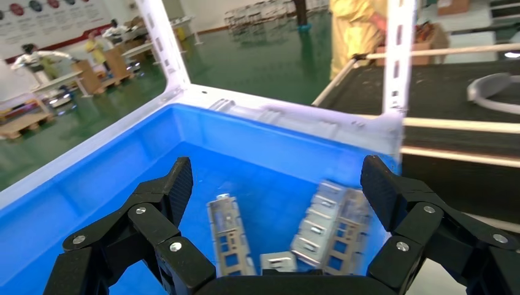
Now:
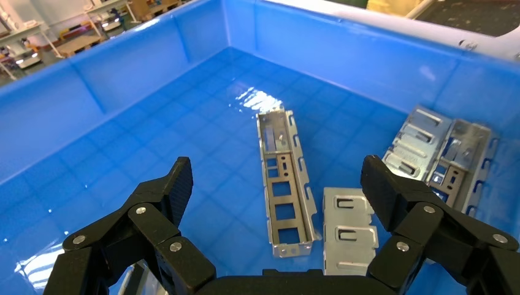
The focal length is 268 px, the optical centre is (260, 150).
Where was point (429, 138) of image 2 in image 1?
[332, 204]
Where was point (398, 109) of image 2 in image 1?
[310, 181]
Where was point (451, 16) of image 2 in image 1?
[363, 82]
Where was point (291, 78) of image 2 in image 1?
[234, 165]
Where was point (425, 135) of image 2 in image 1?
[329, 202]
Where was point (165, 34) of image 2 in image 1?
[130, 144]
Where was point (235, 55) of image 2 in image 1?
[188, 148]
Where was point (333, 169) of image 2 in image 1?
[269, 237]
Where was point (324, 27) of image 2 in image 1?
[252, 129]
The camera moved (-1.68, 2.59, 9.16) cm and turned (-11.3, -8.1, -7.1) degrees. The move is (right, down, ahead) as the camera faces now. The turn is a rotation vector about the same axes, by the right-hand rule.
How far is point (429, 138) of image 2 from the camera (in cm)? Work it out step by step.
Same point in image 1: (332, 204)
Lens distortion: small
Corrected for the turn = (332, 204) rotated by (11.3, 8.1, 7.1) degrees = (368, 163)
Disparity in x = 368 - 429 = -61 px
Pixels from centre = 368 - 260 = 108 px
Depth = (focal length · move right - pixels from centre · move ahead) / disparity = (268 · (-1.68) - 108 · 9.16) / (-61) = (-450.24 - 989.28) / (-61) = -1439.52 / (-61) = 23.6 cm
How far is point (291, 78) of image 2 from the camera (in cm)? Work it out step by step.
Same point in image 1: (234, 165)
Lens distortion: small
Corrected for the turn = (234, 165) rotated by (11.3, 8.1, 7.1) degrees = (274, 111)
Disparity in y = 111 - 78 = 33 px
Pixels from centre = 111 - 150 = -39 px
Depth = (focal length · move down - pixels from centre · move ahead) / disparity = (268 · 2.59 - (-39) · 9.16) / 33 = (694.12 - (-357.24)) / 33 = 1051.36 / 33 = 31.9 cm
